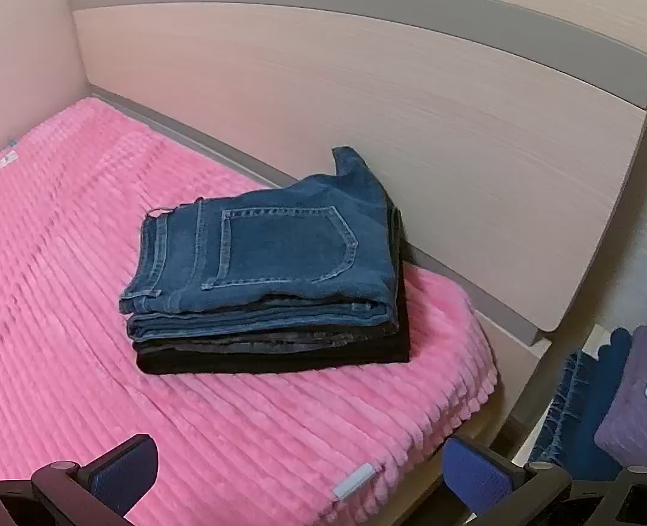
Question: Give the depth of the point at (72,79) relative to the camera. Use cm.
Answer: roughly 123.0 cm

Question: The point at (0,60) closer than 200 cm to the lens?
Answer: yes

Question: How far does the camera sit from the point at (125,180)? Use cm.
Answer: roughly 91.2 cm

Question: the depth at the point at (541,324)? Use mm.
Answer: roughly 542 mm

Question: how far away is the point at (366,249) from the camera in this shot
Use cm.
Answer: roughly 54.2 cm

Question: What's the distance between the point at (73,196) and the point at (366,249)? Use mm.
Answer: roughly 737 mm

